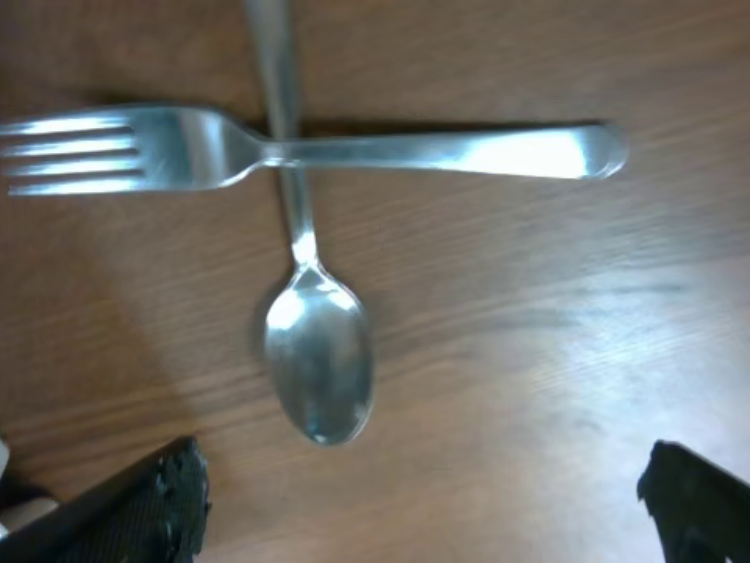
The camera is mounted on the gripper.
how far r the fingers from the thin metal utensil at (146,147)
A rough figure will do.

Approx. 132 mm.

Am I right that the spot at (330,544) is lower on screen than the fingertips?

Yes.

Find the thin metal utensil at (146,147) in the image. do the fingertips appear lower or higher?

Lower.

